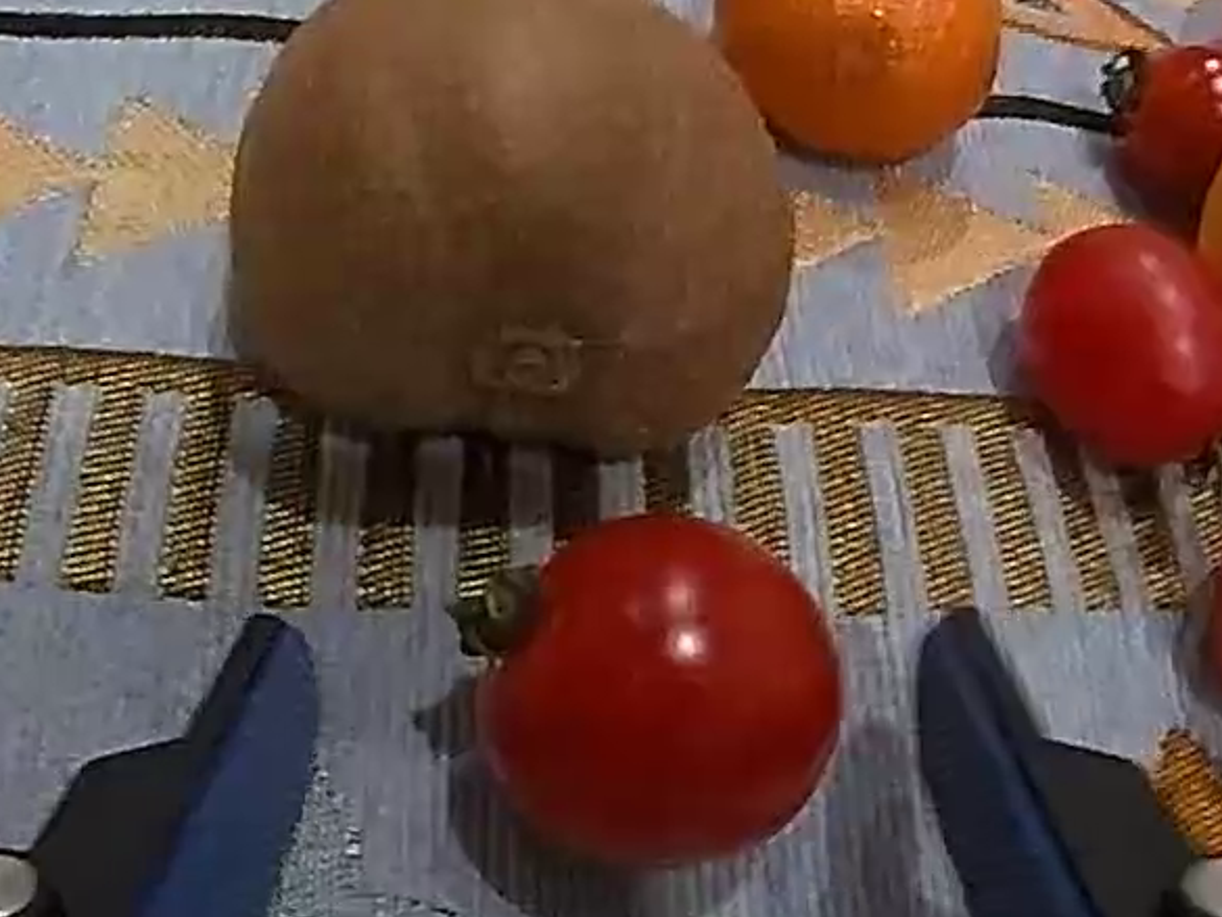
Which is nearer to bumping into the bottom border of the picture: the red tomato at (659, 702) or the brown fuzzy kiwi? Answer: the red tomato
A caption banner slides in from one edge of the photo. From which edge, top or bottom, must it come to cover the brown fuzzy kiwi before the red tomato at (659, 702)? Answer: top
